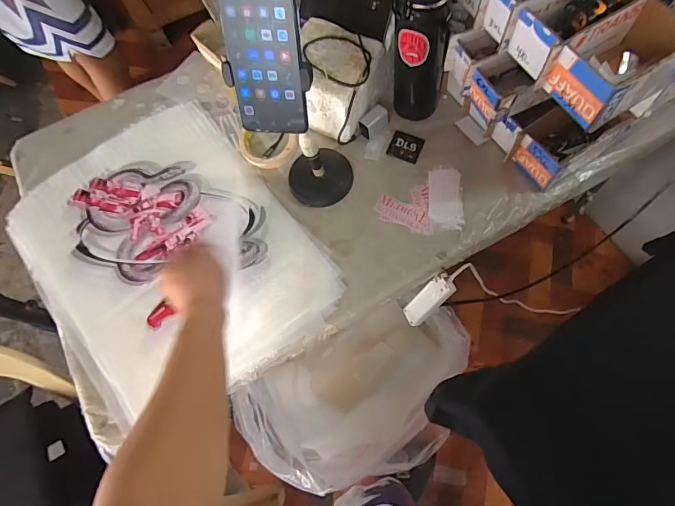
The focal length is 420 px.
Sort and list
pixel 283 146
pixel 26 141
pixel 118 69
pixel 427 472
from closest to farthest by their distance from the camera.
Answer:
pixel 283 146, pixel 26 141, pixel 427 472, pixel 118 69

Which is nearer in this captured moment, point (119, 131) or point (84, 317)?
point (84, 317)

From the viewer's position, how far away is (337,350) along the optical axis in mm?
942

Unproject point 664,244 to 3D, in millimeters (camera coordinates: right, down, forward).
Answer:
(481, -13, 568)

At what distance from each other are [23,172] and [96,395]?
1.494 feet

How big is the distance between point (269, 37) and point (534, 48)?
0.354m

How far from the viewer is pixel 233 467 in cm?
127.8

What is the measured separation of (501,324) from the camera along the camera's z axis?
4.512 ft

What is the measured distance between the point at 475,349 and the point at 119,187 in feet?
3.680

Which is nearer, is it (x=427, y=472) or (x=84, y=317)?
(x=84, y=317)

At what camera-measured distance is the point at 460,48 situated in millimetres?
630

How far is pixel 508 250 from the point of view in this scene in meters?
1.359

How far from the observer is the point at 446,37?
2.039 ft

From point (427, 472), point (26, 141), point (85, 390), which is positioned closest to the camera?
point (85, 390)

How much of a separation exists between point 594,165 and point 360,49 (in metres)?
0.450

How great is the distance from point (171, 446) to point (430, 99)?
65.6 cm

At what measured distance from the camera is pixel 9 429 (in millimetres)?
764

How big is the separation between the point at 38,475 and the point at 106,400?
0.745ft

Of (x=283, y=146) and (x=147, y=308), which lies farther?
(x=283, y=146)

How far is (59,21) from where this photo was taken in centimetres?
118.2

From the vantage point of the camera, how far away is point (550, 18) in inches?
22.07

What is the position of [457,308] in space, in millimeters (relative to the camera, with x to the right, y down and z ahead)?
(414, 187, 1391)

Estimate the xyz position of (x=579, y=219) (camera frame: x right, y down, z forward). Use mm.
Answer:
(940, -128, 1525)
